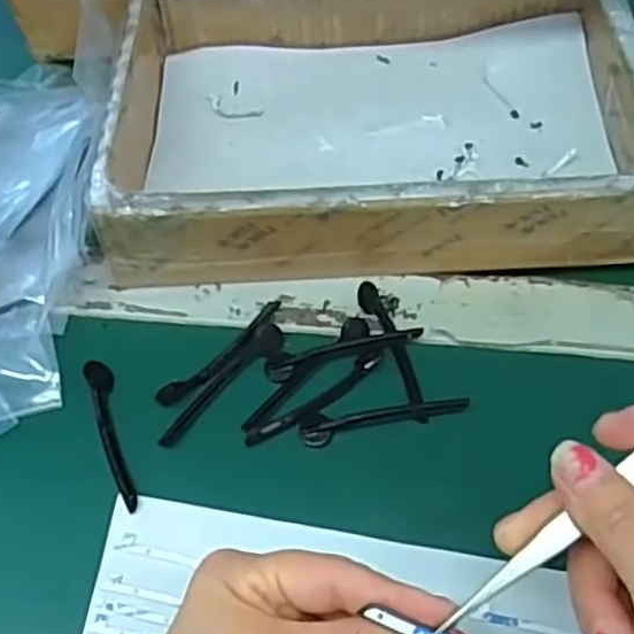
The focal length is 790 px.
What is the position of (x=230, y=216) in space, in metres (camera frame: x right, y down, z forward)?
(-0.038, -0.045, 0.349)

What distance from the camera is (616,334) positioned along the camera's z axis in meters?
0.361

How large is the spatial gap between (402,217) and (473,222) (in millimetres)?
33

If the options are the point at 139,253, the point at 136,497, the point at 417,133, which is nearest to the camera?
the point at 136,497

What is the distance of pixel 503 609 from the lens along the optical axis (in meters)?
0.302

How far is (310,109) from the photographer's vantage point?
0.439m

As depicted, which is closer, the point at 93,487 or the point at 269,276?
the point at 93,487

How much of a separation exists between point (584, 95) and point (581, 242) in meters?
0.105

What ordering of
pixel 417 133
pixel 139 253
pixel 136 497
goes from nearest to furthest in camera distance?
pixel 136 497
pixel 139 253
pixel 417 133

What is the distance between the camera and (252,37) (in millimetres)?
472

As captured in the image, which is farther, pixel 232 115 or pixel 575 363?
pixel 232 115

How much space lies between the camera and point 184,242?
36.3 cm

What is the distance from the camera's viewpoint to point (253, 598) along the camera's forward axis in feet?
0.817

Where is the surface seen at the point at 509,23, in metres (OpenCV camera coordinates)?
(0.113, -0.173, 0.458)

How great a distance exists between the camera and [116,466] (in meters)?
0.340

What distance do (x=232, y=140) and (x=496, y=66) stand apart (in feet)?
0.517

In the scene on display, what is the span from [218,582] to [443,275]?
19.6 cm

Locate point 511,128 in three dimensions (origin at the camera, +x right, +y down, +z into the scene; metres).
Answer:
(0.105, -0.102, 0.421)

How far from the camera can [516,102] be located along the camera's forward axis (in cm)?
43.2

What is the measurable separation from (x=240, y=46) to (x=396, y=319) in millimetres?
209

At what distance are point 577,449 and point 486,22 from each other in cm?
30.9

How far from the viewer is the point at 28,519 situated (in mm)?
332

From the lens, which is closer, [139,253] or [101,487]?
[101,487]
